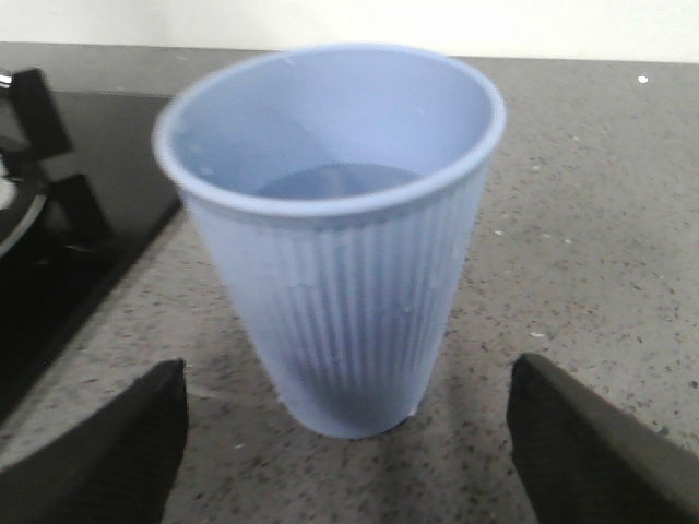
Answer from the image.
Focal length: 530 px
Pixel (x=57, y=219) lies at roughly 273 millimetres from the camera.
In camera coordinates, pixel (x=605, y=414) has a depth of 84 millimetres.
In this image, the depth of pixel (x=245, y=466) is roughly 173 millimetres.
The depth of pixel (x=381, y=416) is 168 millimetres.
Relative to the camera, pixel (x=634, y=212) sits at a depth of 259 millimetres.
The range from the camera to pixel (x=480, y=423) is 180 millimetres.
